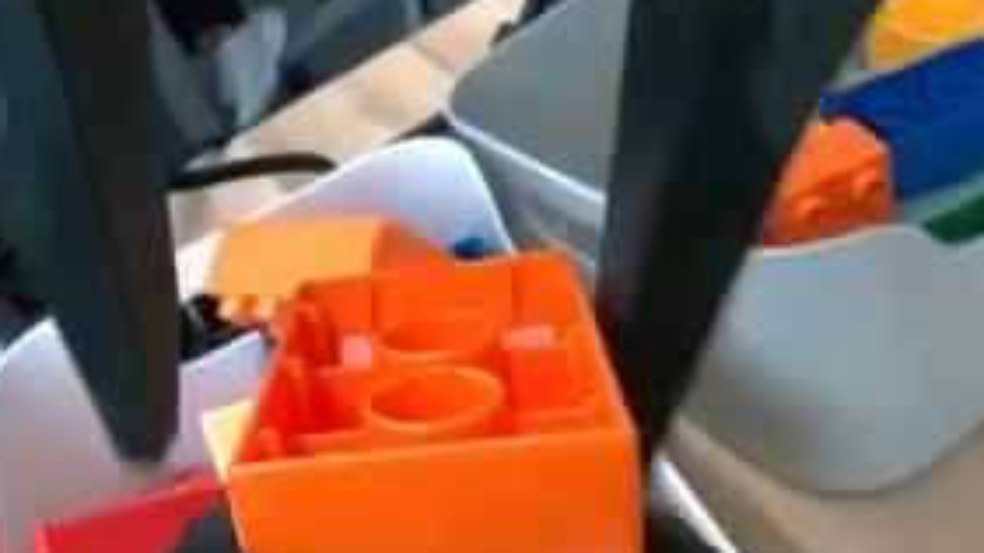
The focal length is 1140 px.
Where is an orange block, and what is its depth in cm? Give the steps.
Pixel: (435, 470)
Opposite edges: (228, 491), (635, 440)
Span in the image = sqrt((635 - 228)^2 + (491 - 440)^2) = 410 px
True span: about 3.2 cm
Distance from the camera = focal length * true span / span in the image = 1140 * 3.2 / 410 = 8.9 cm
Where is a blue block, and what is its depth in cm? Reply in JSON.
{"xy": [950, 106], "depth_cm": 29.9}
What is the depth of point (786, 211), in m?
0.291
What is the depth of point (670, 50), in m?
0.099
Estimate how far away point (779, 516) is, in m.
0.265
